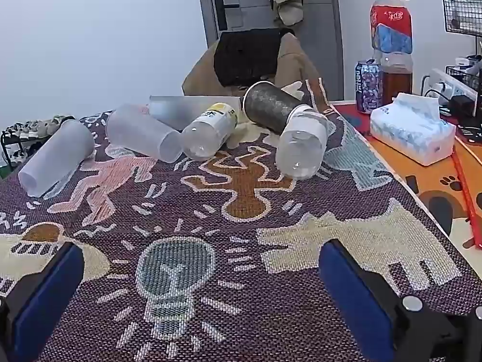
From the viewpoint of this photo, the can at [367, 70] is 53.0 cm away.
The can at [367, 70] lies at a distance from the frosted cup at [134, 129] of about 48.7 cm.
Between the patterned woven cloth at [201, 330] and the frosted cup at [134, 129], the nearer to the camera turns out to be the patterned woven cloth.
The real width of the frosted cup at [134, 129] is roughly 6.8 cm.
